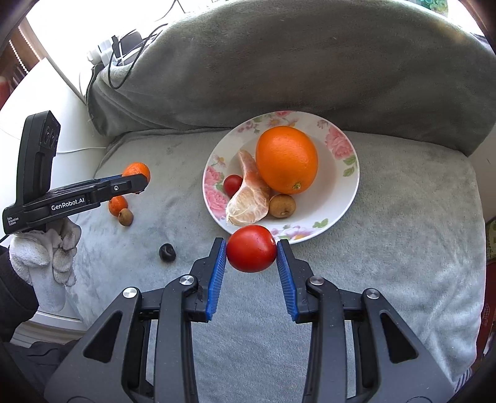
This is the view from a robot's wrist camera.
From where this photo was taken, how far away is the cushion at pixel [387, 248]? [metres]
0.153
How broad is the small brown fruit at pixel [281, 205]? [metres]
0.027
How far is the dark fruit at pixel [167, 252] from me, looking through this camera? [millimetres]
215
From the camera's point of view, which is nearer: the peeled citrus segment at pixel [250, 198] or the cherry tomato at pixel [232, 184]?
peeled citrus segment
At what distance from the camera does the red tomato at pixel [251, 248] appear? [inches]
4.2
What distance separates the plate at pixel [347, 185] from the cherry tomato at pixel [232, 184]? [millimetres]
122
